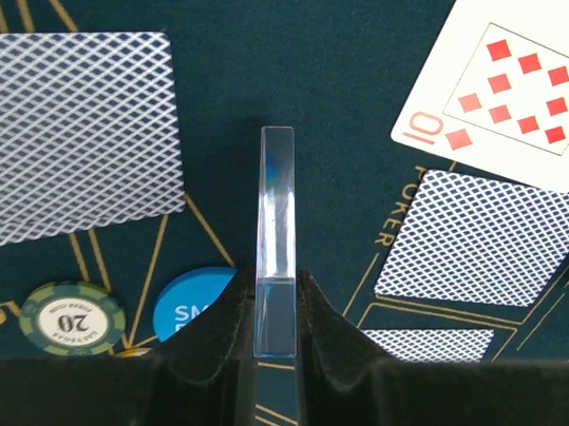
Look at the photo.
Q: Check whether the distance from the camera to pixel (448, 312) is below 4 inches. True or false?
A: False.
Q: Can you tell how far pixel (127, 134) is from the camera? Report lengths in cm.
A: 14.9 centimeters.
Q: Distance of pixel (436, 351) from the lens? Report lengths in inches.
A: 9.1 inches.
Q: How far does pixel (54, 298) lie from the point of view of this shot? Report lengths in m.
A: 0.176 meters.
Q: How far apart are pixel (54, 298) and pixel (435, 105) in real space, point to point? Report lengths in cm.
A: 16.0 centimeters.
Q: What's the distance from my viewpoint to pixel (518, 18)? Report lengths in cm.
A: 15.1 centimeters.
